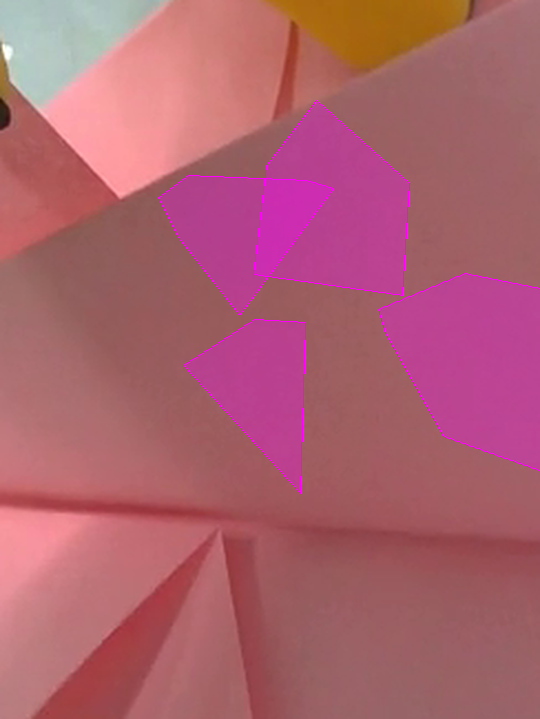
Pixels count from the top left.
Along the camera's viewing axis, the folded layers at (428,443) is 9 cm out.
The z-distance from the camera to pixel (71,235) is 11 cm.
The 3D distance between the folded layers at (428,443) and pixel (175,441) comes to 3 cm.
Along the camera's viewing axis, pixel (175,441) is 10 cm out.
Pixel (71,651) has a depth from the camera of 9 cm.
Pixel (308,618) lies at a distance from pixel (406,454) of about 2 cm.
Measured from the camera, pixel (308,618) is 9 cm away.
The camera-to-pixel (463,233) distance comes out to 9 cm.
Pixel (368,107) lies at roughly 10 cm from the camera.
